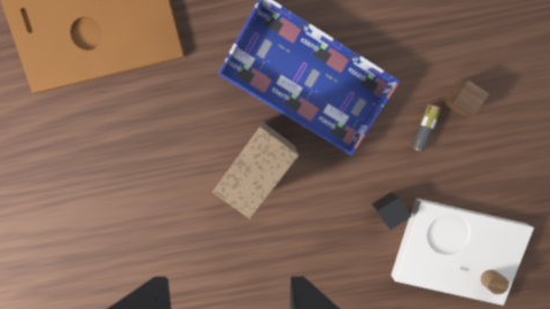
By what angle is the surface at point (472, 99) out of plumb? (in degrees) 90
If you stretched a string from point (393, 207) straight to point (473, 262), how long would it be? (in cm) 12.6
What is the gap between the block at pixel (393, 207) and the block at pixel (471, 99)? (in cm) 11.5
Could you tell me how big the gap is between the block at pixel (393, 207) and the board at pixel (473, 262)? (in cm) 1.1
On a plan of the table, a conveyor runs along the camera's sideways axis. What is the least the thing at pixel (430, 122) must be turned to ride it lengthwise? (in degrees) 72
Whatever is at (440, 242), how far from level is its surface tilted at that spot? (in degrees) 0
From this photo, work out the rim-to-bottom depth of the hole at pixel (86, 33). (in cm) 0.7
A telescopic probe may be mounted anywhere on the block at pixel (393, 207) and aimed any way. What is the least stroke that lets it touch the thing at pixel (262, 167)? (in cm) 11.7
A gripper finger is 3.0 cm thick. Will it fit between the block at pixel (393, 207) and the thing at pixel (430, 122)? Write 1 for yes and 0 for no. 1
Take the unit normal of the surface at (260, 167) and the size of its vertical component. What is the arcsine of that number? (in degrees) 90
